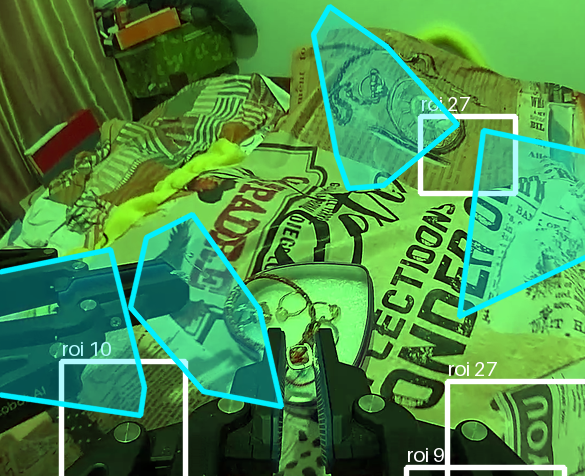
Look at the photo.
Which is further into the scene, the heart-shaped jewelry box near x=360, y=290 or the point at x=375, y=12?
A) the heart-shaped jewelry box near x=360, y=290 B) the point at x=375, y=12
B
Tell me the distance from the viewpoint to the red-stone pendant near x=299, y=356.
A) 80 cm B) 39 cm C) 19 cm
C
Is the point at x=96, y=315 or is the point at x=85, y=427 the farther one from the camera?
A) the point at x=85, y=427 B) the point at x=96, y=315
A
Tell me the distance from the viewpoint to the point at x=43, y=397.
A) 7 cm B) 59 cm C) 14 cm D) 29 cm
A
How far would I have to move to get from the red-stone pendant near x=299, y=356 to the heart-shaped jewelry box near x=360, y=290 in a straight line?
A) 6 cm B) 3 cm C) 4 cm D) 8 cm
A
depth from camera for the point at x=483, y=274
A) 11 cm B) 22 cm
B
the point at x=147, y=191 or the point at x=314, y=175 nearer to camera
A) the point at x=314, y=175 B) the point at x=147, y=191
A
